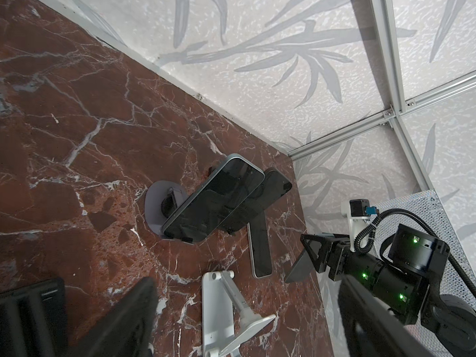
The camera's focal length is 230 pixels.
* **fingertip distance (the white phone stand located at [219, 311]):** 12.8 inches
